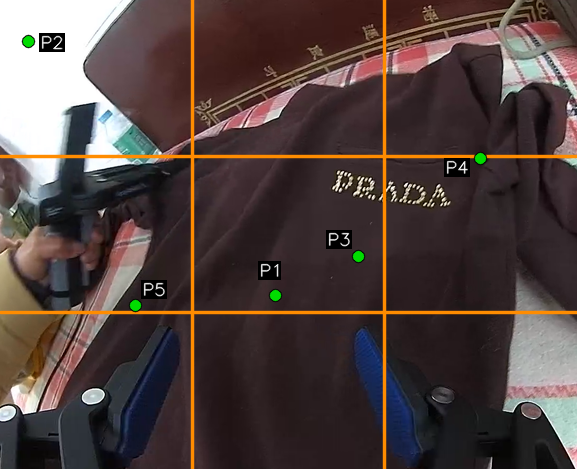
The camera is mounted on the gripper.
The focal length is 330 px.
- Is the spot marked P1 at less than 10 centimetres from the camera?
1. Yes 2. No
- 2
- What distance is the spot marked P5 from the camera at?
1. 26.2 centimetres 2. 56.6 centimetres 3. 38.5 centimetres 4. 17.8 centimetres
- 1
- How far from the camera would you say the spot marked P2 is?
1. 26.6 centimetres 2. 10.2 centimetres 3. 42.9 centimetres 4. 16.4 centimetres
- 3
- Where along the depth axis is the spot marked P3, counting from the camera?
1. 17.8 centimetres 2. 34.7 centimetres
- 1
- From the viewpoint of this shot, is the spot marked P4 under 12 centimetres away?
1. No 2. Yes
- 1
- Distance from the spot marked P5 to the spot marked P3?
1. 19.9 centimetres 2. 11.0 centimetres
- 1
